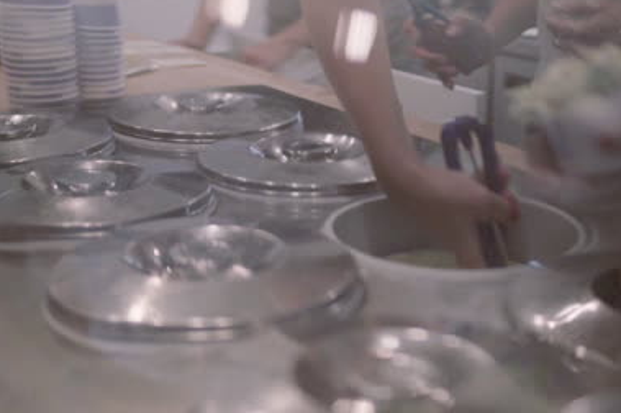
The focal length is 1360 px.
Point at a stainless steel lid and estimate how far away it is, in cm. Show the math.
Pixel: (192, 284)
Endpoints: (48, 294), (356, 271)
Size in the image = √((356 - 48)² + (294 - 271)²) = 309 px
Physical size ≈ 24.4 cm
Distance = focal length · physical size / size in the image = 1360 · 24.4 / 309 = 107.4 cm
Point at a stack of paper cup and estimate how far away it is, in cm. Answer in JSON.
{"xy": [99, 46], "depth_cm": 182.8}
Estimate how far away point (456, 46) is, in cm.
111.5
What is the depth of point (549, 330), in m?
1.019
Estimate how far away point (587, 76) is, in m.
0.961
